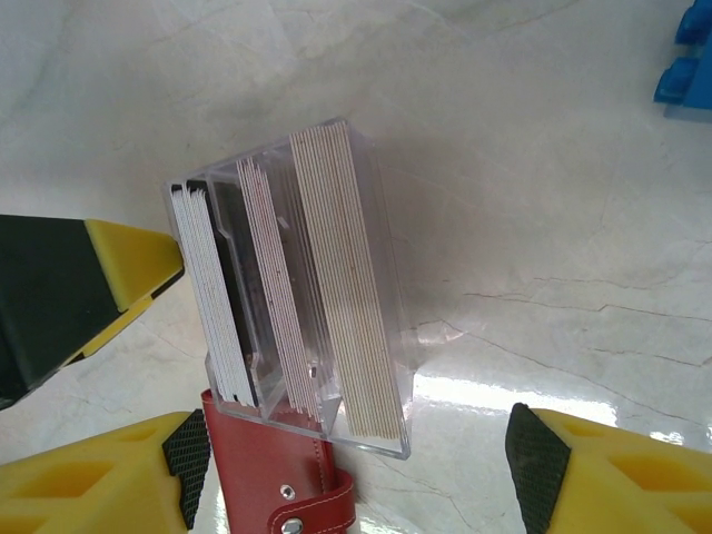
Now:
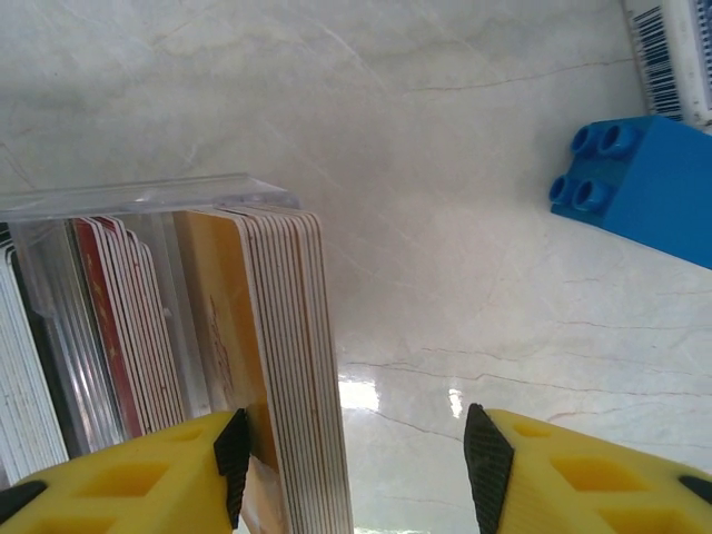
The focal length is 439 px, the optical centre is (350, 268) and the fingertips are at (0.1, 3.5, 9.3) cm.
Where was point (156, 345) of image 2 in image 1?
[275, 240]
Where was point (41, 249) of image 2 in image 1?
[225, 192]
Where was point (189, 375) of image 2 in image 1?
[302, 264]
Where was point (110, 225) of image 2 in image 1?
[246, 161]
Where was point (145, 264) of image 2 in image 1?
[265, 185]
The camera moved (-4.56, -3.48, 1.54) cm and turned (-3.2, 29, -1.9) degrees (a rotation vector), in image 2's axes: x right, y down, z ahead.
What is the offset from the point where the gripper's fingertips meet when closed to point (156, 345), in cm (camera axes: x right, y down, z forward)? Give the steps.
Same point in image 1: (275, 240)
Lens distortion: small
With the camera's turn undone = (275, 240) rotated by (3.2, -29, 1.9) degrees = (-1, 196)
Disparity in x = -1 - 156 = -157 px
Pixels from centre = -1 - 350 = -351 px
Depth = (focal length · move right - pixels from centre · move ahead) / disparity = (439 · (-4.56) - (-351) · 1.54) / (-157) = (-2001.84 - (-540.54)) / (-157) = -1461.3 / (-157) = 9.3 cm
Right of the camera = (x - centre x) · depth / focal length = (156 - 350) · 9.3 / 439 = -4.1 cm
Down from the camera = (y - centre y) · depth / focal length = (345 - 268) · 9.3 / 439 = 1.6 cm
From the fingertips = (right, down, depth) - fingertips = (-4.1, 1.6, 9.3) - (0.1, 3.5, 9.3) = (-4.2, -1.9, 0.0) cm
Between the fingers? maybe
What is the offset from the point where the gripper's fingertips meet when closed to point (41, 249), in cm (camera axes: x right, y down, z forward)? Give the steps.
Same point in image 1: (225, 192)
Lens distortion: small
With the camera's turn undone = (225, 192) rotated by (3.2, -29, 1.9) degrees = (-87, 123)
Disparity in x = -87 - 41 = -128 px
Pixels from centre = -87 - 350 = -437 px
Depth = (focal length · move right - pixels from centre · move ahead) / disparity = (439 · (-4.56) - (-437) · 1.54) / (-128) = (-2001.84 - (-672.98)) / (-128) = -1328.86 / (-128) = 10.4 cm
Right of the camera = (x - centre x) · depth / focal length = (41 - 350) · 10.4 / 439 = -7.3 cm
Down from the camera = (y - centre y) · depth / focal length = (249 - 268) · 10.4 / 439 = -0.5 cm
From the fingertips = (right, down, depth) - fingertips = (-7.3, -0.5, 10.4) - (0.1, 3.5, 9.3) = (-7.4, -4.0, 1.1) cm
Between the fingers? no
